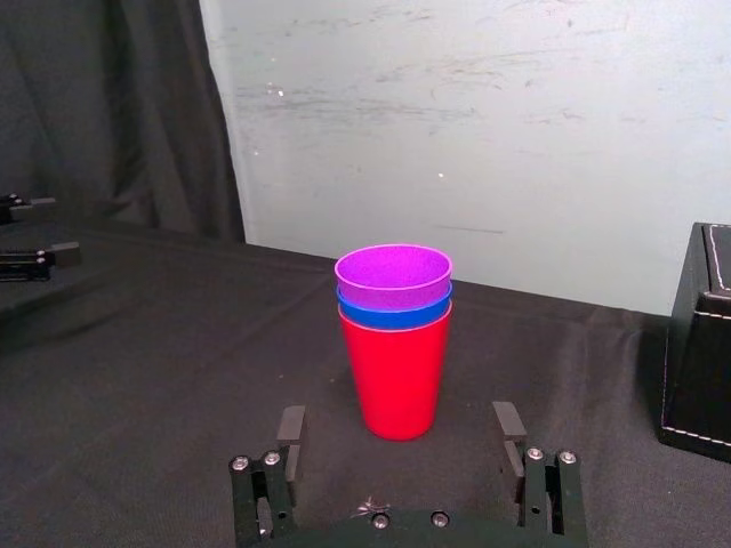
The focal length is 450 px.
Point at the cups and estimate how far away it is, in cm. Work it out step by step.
Location: (399, 434)
Opposite edges: (392, 244), (400, 440)
Apparent size = sqrt((400 - 392)^2 + (440 - 244)^2) = 196 px
Actual size ≈ 11.6 cm
Depth = focal length * actual size / apparent size = 450 * 11.6 / 196 = 26.6 cm
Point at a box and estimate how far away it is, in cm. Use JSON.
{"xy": [699, 344], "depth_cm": 22.2}
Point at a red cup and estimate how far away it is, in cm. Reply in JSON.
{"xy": [399, 370], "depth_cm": 23.8}
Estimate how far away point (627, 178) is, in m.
0.606
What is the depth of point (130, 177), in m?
0.840
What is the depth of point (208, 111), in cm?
86.3
